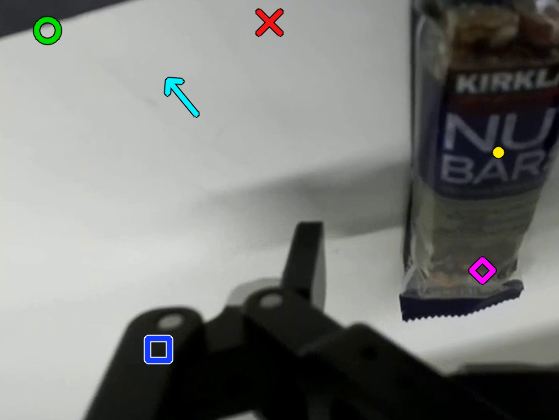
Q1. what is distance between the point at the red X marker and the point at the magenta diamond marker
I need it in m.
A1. 0.104 metres

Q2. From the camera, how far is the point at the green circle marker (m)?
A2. 0.113 metres

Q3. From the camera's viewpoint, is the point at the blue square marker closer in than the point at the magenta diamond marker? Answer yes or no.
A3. yes

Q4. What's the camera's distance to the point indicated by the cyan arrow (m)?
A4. 0.123 metres

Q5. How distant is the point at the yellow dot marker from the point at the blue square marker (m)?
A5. 0.080 metres

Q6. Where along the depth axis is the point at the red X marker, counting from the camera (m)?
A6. 0.112 metres

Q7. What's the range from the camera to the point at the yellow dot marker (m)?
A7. 0.122 metres

